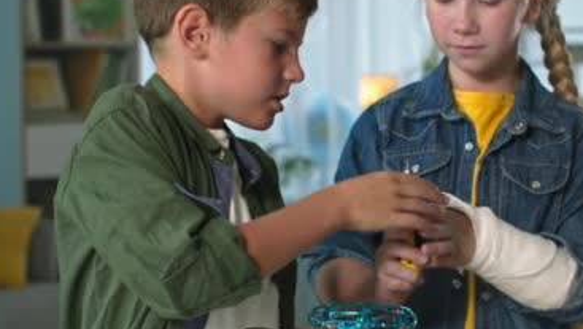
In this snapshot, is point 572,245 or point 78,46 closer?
point 572,245

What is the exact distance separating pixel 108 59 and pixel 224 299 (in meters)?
4.74

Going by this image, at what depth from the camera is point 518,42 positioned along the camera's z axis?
1805 mm

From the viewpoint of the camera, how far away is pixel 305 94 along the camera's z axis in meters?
6.14

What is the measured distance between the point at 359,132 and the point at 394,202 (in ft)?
1.32

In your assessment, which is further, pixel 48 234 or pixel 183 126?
pixel 48 234

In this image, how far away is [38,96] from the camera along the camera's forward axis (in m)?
5.87

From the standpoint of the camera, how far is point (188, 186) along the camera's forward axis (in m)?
1.50

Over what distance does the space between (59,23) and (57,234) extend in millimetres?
4566

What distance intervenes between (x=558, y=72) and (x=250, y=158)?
1.71 ft

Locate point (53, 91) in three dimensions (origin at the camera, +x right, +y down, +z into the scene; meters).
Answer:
(-0.96, -0.30, 5.92)

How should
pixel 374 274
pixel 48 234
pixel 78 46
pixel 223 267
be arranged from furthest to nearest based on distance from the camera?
1. pixel 78 46
2. pixel 48 234
3. pixel 374 274
4. pixel 223 267

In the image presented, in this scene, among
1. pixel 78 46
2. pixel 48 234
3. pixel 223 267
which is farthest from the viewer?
pixel 78 46

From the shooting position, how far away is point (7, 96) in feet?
18.6

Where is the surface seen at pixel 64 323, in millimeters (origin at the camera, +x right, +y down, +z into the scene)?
(-236, 165, 1517)

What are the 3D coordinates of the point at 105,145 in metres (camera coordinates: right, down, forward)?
(-0.18, -0.02, 1.42)

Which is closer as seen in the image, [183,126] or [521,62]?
[183,126]

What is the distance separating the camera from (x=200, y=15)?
150 centimetres

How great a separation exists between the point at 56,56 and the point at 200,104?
4.63m

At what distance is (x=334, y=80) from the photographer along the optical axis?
6.14 meters

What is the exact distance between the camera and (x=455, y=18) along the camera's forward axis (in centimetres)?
170

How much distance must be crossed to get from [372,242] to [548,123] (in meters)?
0.27

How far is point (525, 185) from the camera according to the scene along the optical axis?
1.77 m
